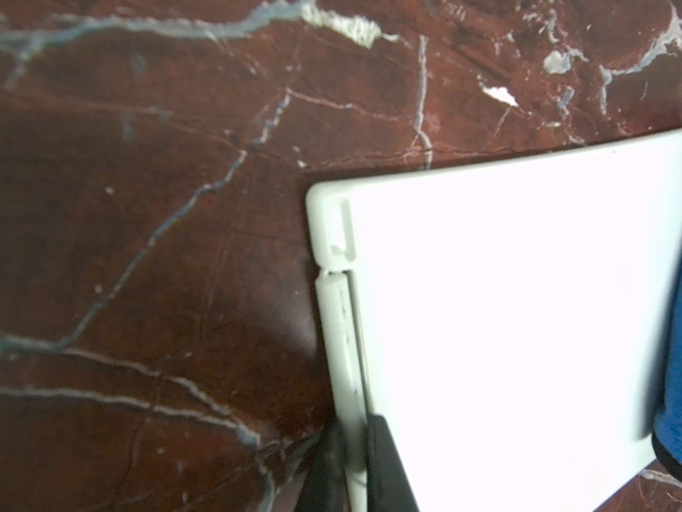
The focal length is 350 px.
Seen from the camera, the point at (185, 353) lies at a depth of eighty-two millimetres.
When the point at (574, 98) and the point at (296, 241) are compared by camera distance, the farther is the point at (574, 98).
Along the camera's viewing axis, the point at (157, 438) is eighty-three millimetres out.
From the point at (296, 241) to the point at (593, 286) it is one hundred twenty-one millimetres.
Between the point at (593, 286) and the point at (261, 294), the one that lies farther from the camera is the point at (593, 286).
